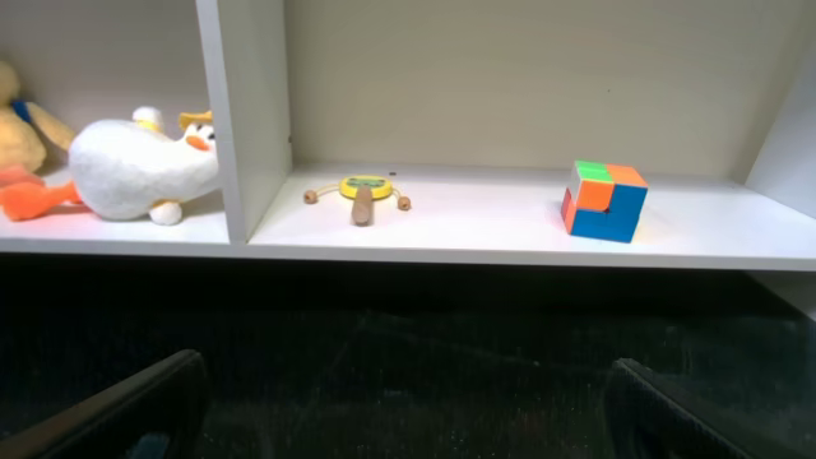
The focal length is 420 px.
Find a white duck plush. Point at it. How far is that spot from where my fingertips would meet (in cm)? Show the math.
Where the fingertips would meet: pixel (407, 361), depth ≈ 9.9 cm
White duck plush: pixel (140, 171), depth ≈ 29.7 cm
Forward = object depth − fingertip depth = 29.7 − 9.9 = 19.8 cm
Right of the fingertips ≈ -19.0 cm
Down from the fingertips ≈ -7.5 cm
Total distance = √(forward² + right² + down²) = √(19.8² + (-19.0)² + (-7.5)²) = 28.4 cm
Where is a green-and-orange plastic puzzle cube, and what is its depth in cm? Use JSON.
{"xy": [604, 198], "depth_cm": 32.8}
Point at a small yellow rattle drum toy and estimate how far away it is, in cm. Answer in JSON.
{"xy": [366, 189], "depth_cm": 38.2}
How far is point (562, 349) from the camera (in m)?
0.344
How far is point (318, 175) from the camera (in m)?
0.430
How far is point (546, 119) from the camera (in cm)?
46.0
